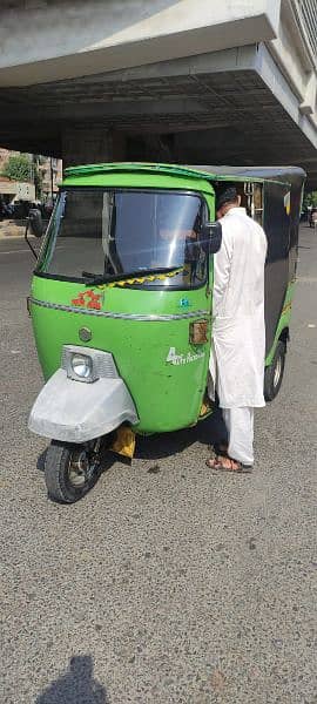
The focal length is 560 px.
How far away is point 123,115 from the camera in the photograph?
23328mm

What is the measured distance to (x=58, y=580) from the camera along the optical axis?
2.76 meters

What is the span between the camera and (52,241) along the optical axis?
3.80m

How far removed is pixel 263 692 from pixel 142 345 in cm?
181

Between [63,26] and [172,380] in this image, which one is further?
[63,26]

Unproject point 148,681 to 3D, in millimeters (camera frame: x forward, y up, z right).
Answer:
(2215, -1301, -39)

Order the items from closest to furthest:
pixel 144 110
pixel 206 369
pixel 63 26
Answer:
1. pixel 206 369
2. pixel 63 26
3. pixel 144 110

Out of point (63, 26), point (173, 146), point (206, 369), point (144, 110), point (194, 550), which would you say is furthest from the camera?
point (173, 146)

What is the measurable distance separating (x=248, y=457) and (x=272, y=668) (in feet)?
5.32

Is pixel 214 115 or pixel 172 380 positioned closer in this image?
pixel 172 380

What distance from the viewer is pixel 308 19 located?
1998cm

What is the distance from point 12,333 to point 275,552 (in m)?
5.36

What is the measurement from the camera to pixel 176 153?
34281 millimetres

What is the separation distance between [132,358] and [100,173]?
4.18 ft

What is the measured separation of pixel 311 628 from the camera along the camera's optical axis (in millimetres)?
2504

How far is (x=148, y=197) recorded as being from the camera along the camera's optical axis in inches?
133

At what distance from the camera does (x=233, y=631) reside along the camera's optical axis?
2.47m

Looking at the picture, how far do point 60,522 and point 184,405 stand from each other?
1.02m

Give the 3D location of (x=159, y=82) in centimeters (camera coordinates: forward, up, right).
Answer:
(1830, 879, 2)

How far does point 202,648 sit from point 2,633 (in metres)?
0.86

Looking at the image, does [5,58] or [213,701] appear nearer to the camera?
[213,701]

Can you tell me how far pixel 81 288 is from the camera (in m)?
3.42

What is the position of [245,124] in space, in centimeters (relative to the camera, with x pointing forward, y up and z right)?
(2545, 1031, 397)
